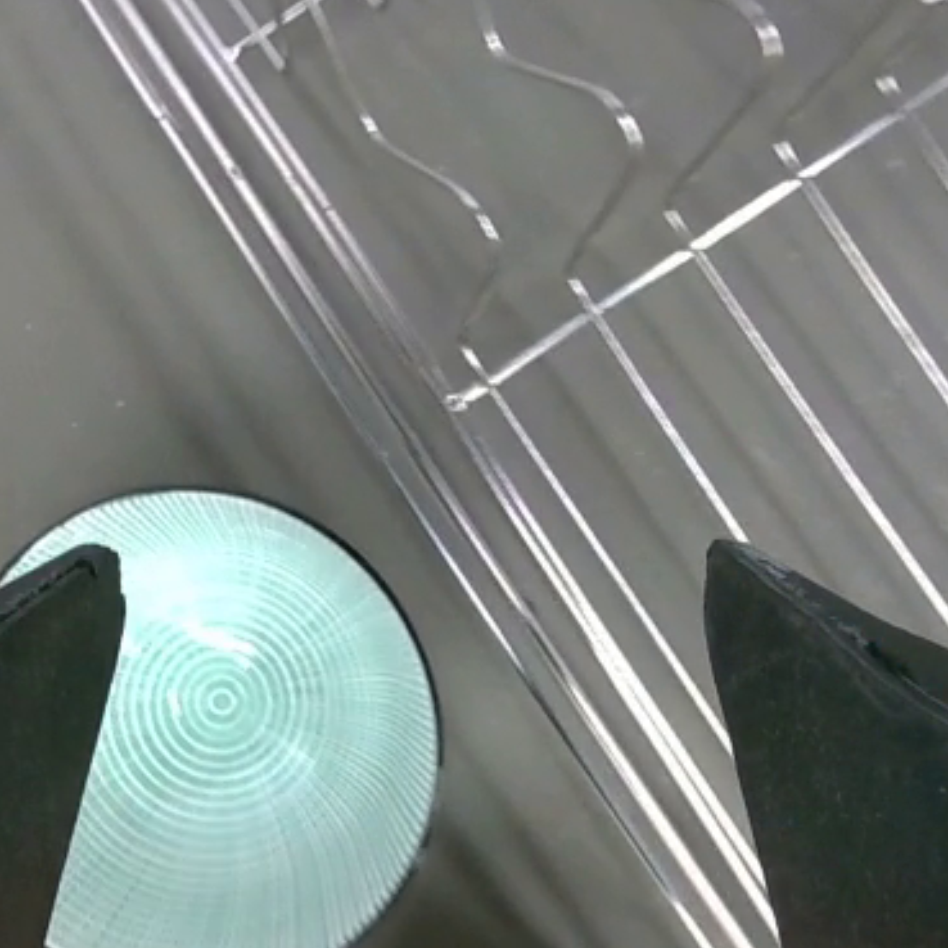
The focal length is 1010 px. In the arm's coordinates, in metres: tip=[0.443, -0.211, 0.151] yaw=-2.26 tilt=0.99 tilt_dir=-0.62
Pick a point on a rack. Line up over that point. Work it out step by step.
Rack: at (692, 191)
Where the gripper would land: (460, 563)
Error right in the image ≈ 0.064 m
Error up in the image ≈ 0.100 m
Image right, in the arm's axes = (cos(yaw), sin(yaw)) = (cos(-2.26), sin(-2.26)) = (-0.636, -0.772)
Image up, in the arm's axes = (-sin(yaw), cos(yaw)) = (0.772, -0.636)
Move = error right · image right + error up · image up = 0.064 · (-0.636, -0.772) + 0.100 · (0.772, -0.636) = (0.036, -0.113) m
New position = tip + move = (0.443, -0.211) + (0.036, -0.113) = (0.479, -0.324) m
Distance to move = √(0.036² + (-0.113)²) = 0.119 m
Lined up before the move (within 0.02 m)? 0.119 ≥ 0.02, so no
